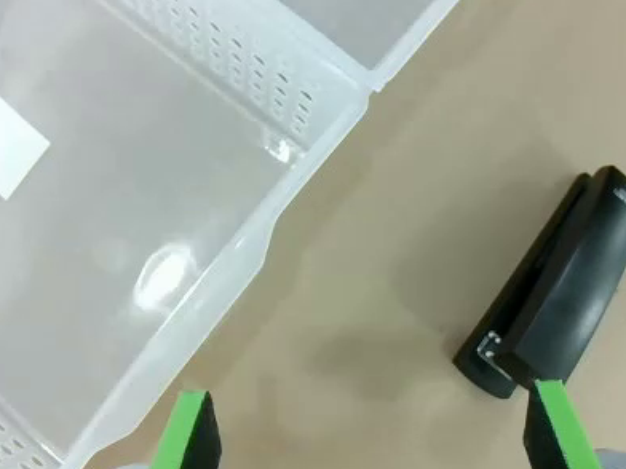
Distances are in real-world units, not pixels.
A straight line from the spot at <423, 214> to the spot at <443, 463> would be 11.9 cm long.
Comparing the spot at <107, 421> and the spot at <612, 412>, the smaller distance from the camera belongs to the spot at <107, 421>.
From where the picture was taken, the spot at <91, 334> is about 25.0 cm away.
